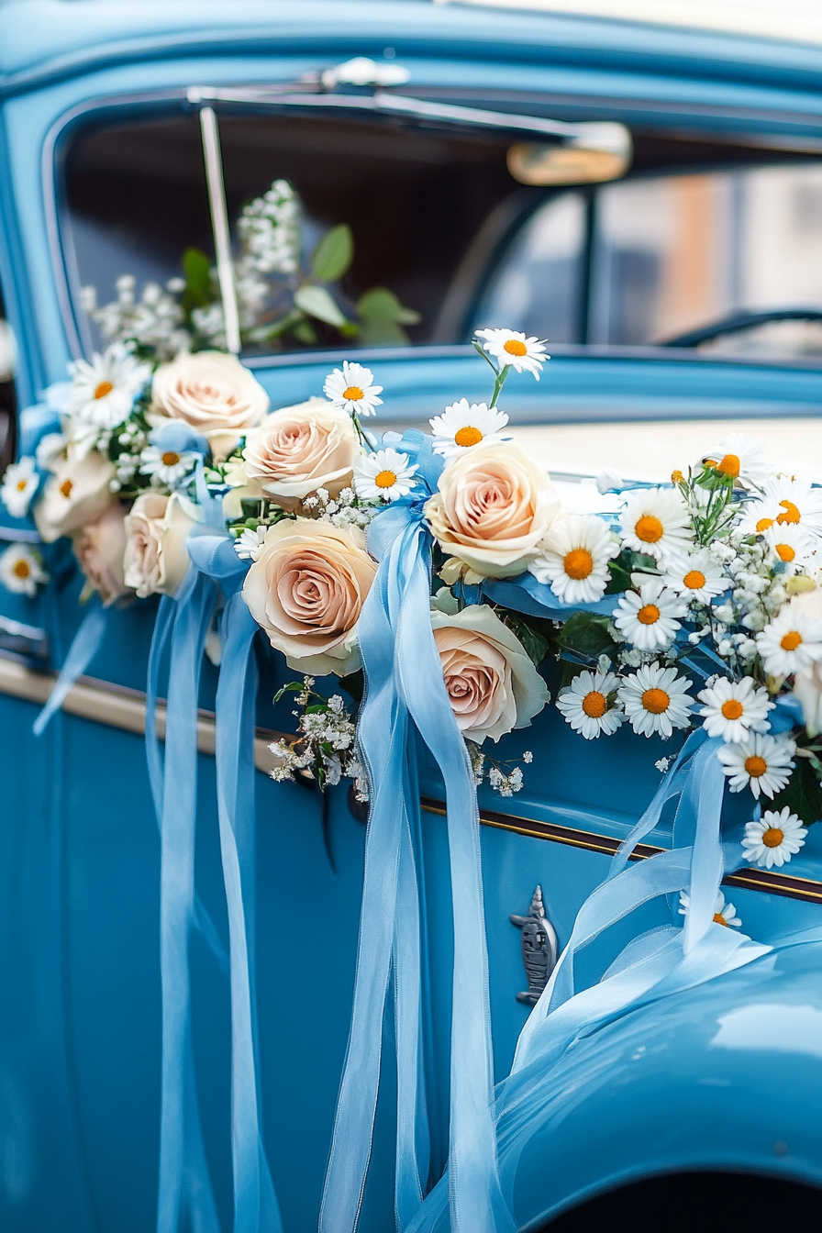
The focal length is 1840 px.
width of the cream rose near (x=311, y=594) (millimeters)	75
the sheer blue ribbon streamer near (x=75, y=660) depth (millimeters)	1031
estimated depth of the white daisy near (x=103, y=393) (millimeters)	1026
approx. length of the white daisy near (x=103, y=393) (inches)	2.3
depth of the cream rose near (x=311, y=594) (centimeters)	87.9
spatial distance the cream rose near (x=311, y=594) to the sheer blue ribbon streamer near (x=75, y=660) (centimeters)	20.9
